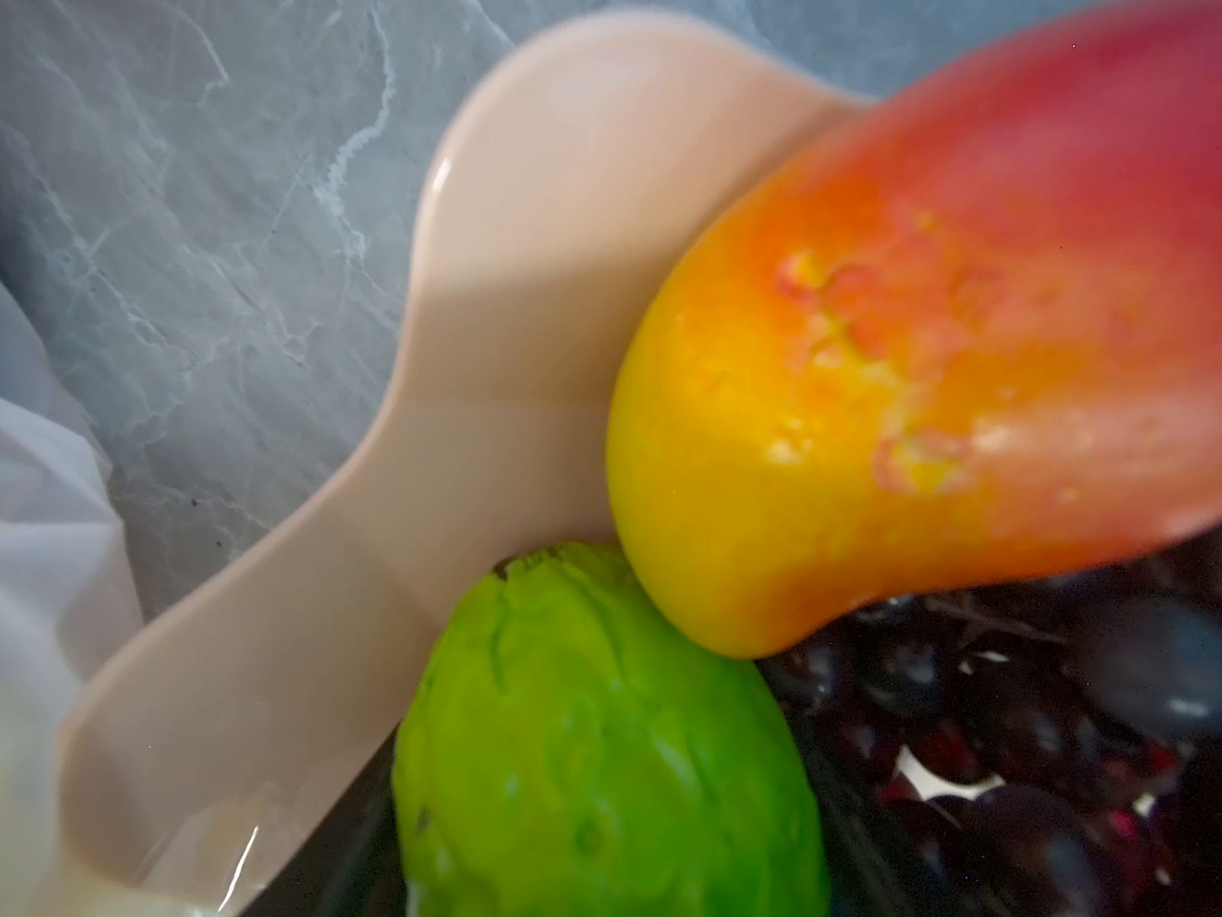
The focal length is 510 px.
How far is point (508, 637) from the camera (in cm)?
7.3
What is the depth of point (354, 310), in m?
0.125
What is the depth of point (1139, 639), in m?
0.065
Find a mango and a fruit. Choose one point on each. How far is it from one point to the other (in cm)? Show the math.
Mango: at (1010, 335), depth ≈ 4.8 cm
Fruit: at (598, 772), depth ≈ 6.1 cm
Offset across the image ≈ 6.0 cm
Depth offset = 6.1 − 4.8 = 1.3 cm
Straight-line distance = √(offset across the image² + depth offset²) = √(6.0² + 1.3²) = 6.1 cm
